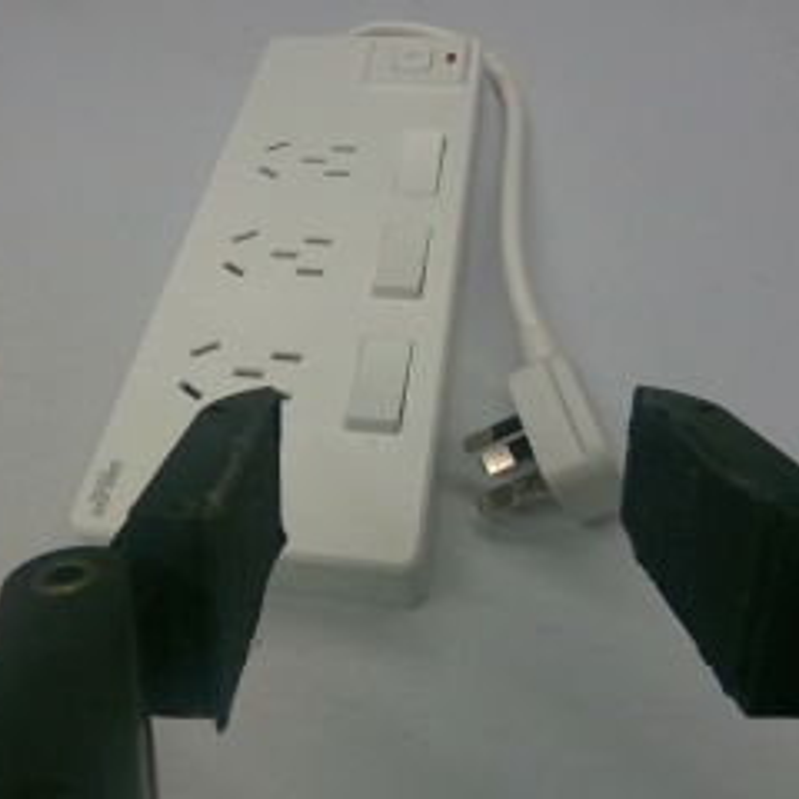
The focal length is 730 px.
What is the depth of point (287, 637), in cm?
17.8
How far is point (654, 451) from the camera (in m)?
0.09
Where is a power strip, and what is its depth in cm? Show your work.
Position in the image: (304, 307)
Endpoints: (165, 293), (450, 324)
Span in the image = sqrt((450 - 165)^2 + (324 - 293)^2) = 287 px
Physical span: about 8.4 cm
Distance from the camera = focal length * physical span / span in the image = 730 * 8.4 / 287 = 21.4 cm
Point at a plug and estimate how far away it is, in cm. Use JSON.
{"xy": [547, 437], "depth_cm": 16.8}
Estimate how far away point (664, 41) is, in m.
0.31
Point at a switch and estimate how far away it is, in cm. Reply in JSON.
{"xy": [381, 367], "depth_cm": 19.0}
